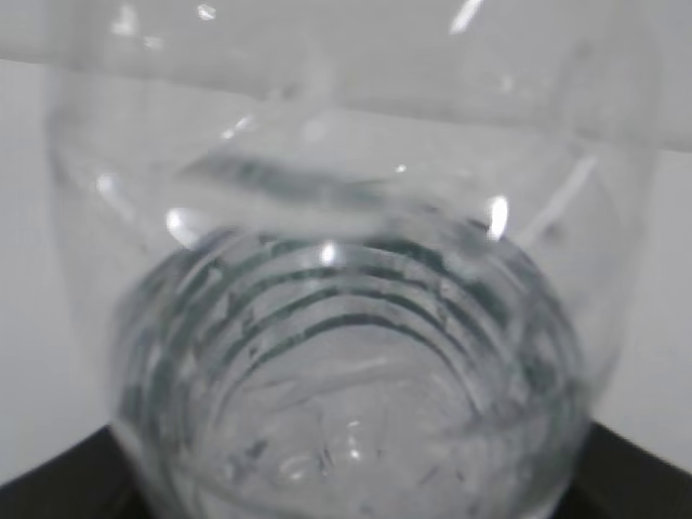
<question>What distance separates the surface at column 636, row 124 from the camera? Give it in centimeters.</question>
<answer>Approximately 40.4cm.</answer>
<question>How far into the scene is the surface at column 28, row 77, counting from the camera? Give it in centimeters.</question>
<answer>Looks like 45.3cm.</answer>
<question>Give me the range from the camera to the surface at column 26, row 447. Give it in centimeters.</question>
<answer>Close to 19.2cm.</answer>
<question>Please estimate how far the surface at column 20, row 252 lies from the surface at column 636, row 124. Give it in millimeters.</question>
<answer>Best guess: 418mm.</answer>
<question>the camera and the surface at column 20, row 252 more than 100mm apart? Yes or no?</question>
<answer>Yes.</answer>
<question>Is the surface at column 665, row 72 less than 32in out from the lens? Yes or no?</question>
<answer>Yes.</answer>
